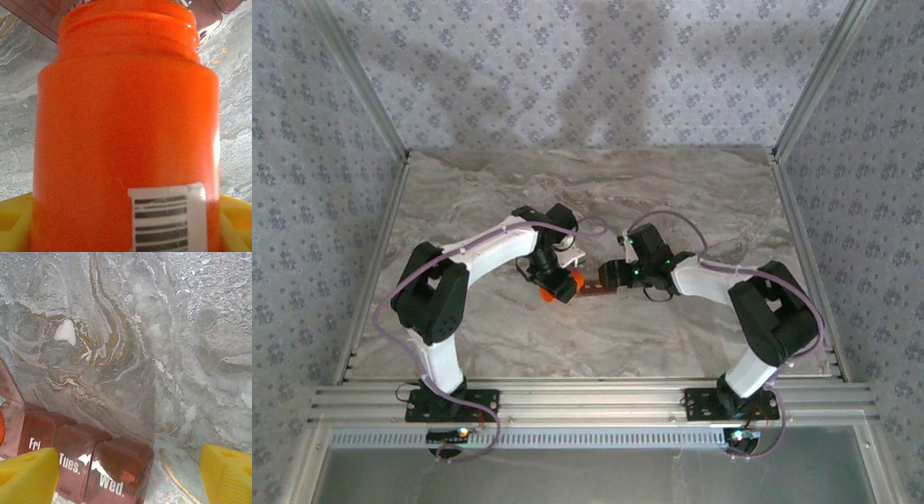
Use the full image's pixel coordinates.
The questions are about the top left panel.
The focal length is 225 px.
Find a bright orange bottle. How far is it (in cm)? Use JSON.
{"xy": [126, 126], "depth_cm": 5.6}
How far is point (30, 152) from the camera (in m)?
0.131
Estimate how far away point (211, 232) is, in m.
0.061
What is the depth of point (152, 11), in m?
0.062
